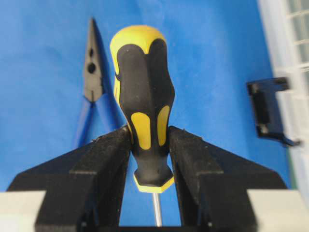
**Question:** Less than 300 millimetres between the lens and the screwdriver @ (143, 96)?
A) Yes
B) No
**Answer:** A) Yes

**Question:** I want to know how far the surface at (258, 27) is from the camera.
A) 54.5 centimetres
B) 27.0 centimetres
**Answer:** B) 27.0 centimetres

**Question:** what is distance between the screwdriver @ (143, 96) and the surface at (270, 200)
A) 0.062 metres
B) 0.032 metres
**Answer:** A) 0.062 metres

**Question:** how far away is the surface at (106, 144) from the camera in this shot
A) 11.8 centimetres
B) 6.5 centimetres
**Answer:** A) 11.8 centimetres

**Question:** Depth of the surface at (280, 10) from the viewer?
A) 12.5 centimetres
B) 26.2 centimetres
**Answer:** B) 26.2 centimetres

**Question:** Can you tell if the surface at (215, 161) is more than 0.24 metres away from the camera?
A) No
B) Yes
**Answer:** A) No

